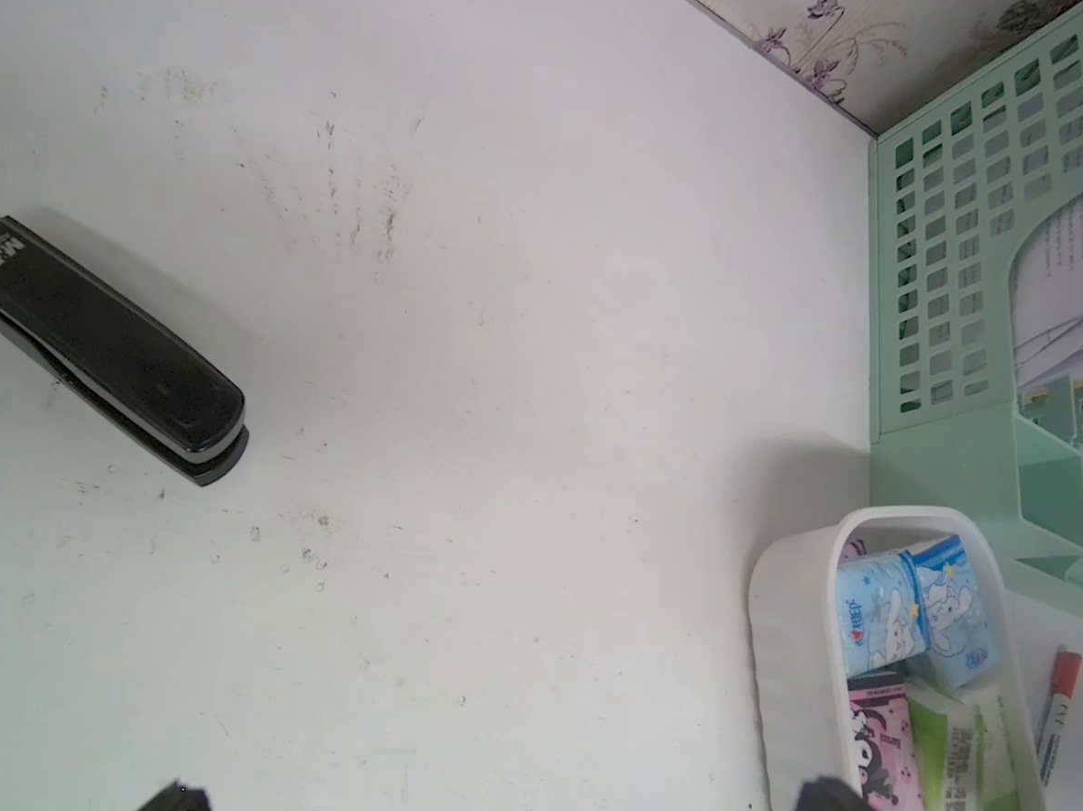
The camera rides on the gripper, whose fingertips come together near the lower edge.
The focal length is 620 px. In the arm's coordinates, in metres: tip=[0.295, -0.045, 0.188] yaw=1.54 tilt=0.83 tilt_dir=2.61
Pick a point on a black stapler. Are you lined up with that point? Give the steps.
Black stapler: at (95, 353)
Going straight down, the gripper lands at: (304, 692)
Offset right in the picture ≈ -0.080 m
Offset up in the picture ≈ 0.109 m
Picture right, in the arm's axes = (cos(yaw), sin(yaw)) = (cos(1.54), sin(1.54)) = (0.031, 1.000)
Picture up, in the arm's axes = (-sin(yaw), cos(yaw)) = (-1.000, 0.031)
Move = offset right · picture right + offset up · picture up = -0.080 · (0.031, 1.000) + 0.109 · (-1.000, 0.031) = (-0.111, -0.077) m
New position = tip + move = (0.295, -0.045) + (-0.111, -0.077) = (0.184, -0.122) m
Length of the move = √((-0.111)² + (-0.077)²) = 0.135 m
Lined up (within 0.02 m)? 0.135 ≥ 0.02, so no
